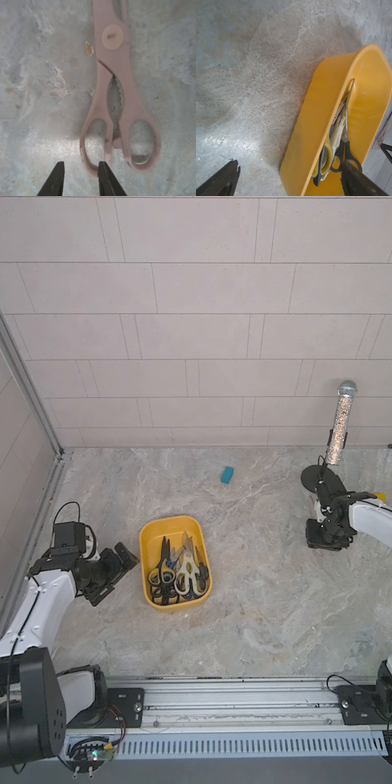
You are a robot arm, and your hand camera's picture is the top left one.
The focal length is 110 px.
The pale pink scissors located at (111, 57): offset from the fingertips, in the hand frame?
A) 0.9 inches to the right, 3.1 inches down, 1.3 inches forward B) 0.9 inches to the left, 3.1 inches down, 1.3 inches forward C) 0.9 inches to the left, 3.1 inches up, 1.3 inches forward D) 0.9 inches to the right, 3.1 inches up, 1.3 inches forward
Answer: D
